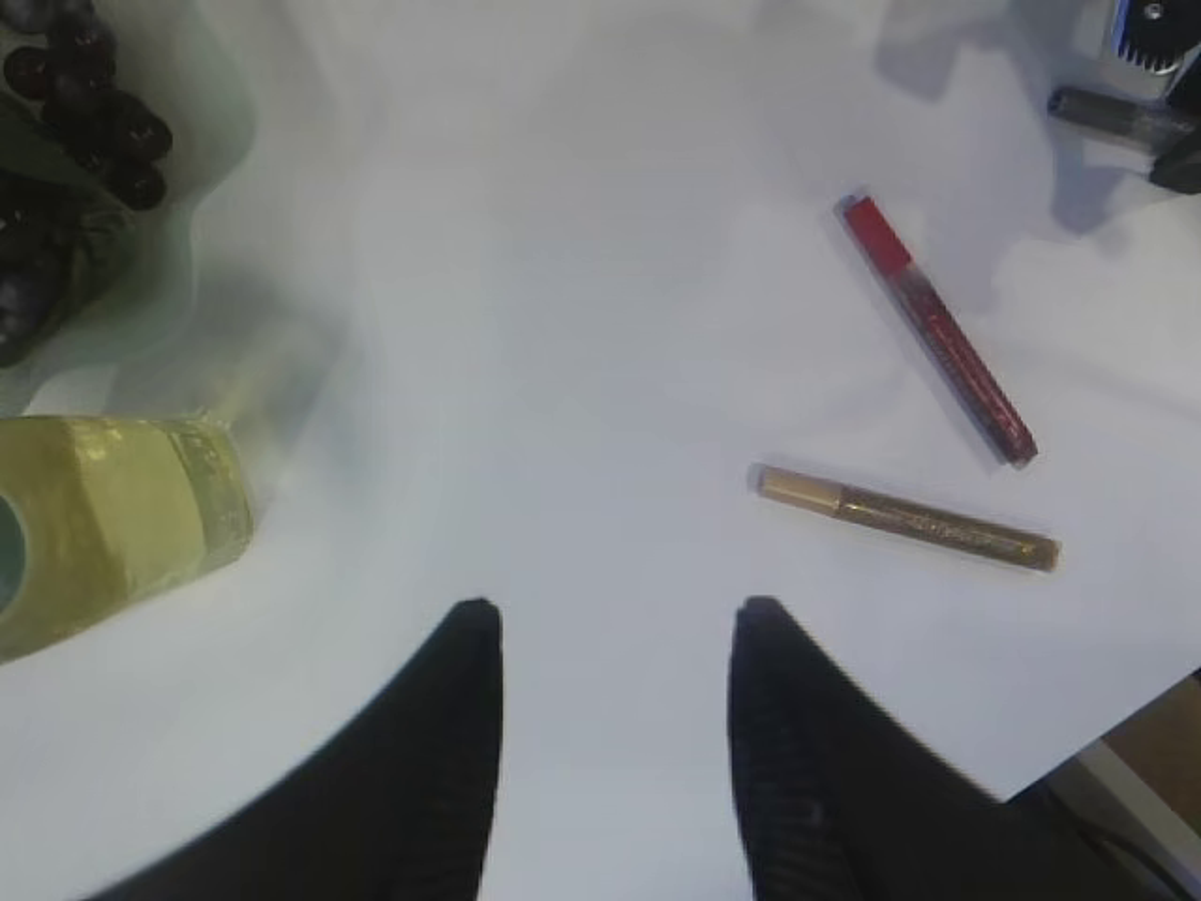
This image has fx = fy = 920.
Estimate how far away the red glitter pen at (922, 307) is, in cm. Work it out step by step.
True span: about 13.0 cm
Opposite edges: (851, 200), (1026, 462)
Span in pixels = sqrt((1026 - 851)^2 + (462 - 200)^2) = 315 px
Depth = focal length * true span / span in pixels = 920 * 13.0 / 315 = 38.0 cm
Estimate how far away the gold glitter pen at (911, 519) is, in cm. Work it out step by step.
True span: about 12.8 cm
Opposite edges: (758, 480), (1057, 558)
Span in pixels = sqrt((1057 - 758)^2 + (558 - 480)^2) = 309 px
Depth = focal length * true span / span in pixels = 920 * 12.8 / 309 = 38.1 cm
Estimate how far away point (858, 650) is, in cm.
38.8
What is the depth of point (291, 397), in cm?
37.0
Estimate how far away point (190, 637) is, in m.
0.36
